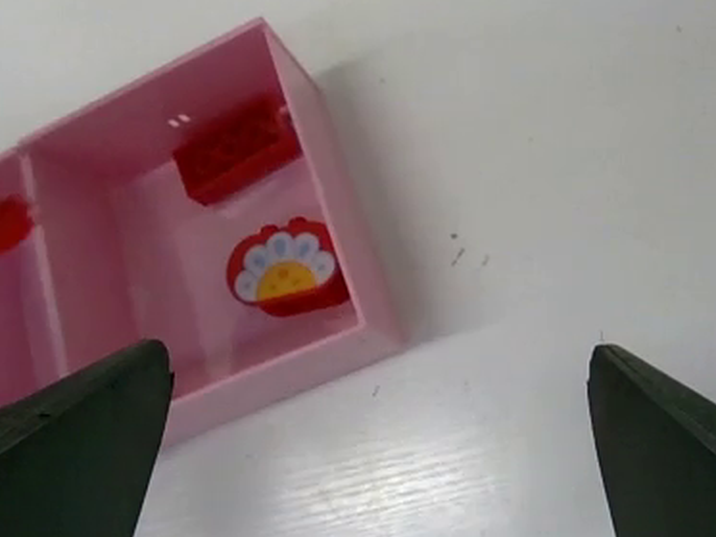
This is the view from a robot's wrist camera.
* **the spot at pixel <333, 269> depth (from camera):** 370 mm.
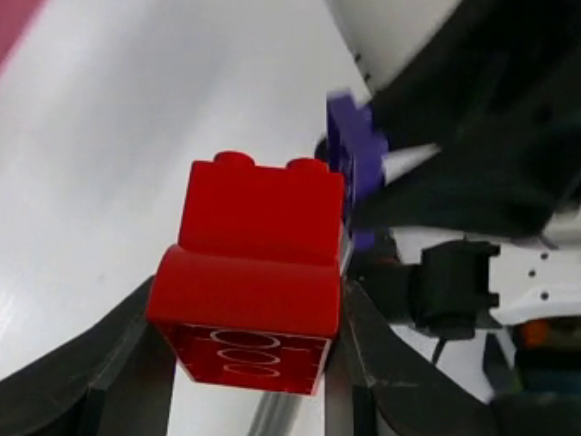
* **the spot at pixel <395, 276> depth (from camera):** 675 mm.
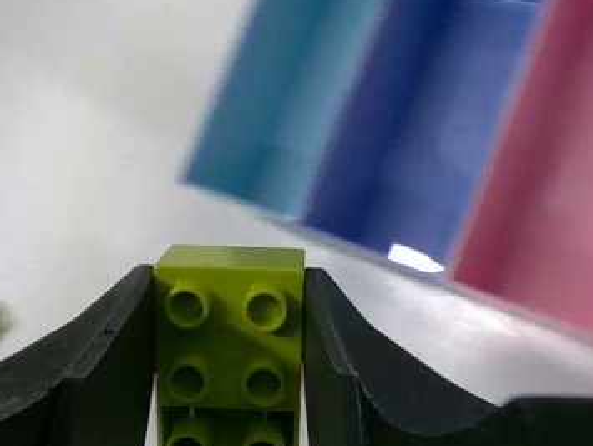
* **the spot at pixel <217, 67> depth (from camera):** 439 mm.
